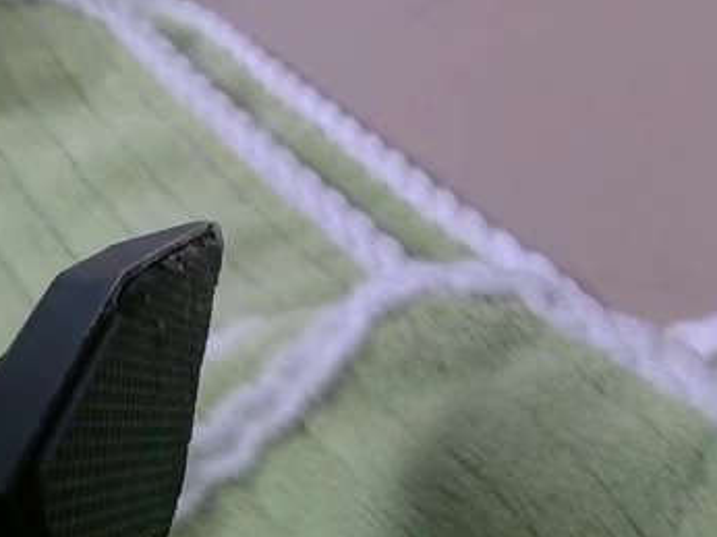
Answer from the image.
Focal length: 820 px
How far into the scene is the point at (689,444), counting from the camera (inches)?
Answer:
5.5
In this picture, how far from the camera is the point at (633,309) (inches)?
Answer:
6.6
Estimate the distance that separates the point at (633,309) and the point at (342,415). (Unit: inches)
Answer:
2.5
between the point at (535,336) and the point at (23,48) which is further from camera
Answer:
point at (23,48)
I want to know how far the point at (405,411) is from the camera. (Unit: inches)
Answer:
5.9
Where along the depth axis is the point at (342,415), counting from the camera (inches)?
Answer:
6.0
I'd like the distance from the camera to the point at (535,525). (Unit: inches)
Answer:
5.3
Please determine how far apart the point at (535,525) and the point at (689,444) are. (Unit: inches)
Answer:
1.2
